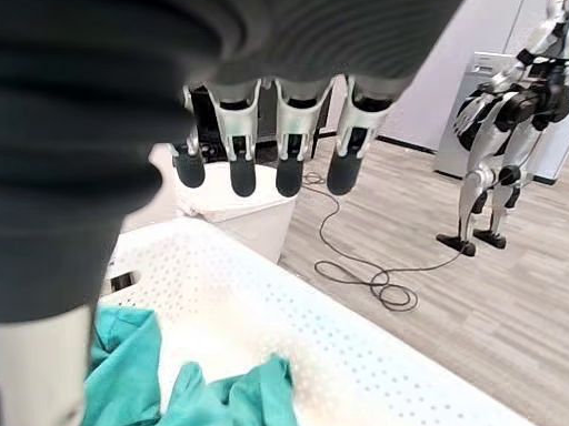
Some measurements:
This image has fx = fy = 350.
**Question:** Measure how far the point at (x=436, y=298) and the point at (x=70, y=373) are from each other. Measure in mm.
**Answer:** 1373

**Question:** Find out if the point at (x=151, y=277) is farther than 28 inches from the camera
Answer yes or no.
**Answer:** no

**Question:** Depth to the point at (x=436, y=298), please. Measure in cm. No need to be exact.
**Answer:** 128

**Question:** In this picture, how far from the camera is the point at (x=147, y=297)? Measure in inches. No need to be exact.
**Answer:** 14

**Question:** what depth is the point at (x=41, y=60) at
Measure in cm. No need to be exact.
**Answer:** 4

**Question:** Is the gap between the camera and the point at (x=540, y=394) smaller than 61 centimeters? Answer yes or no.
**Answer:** no

